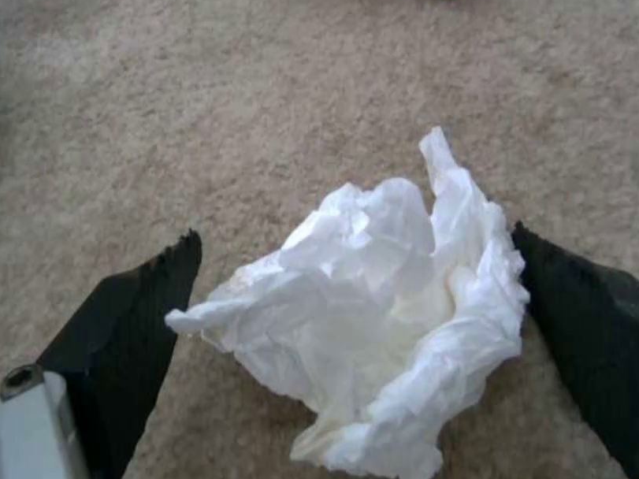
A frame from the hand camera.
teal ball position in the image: not found
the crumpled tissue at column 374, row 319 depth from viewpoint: 3.8 inches
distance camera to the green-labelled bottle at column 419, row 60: not in frame
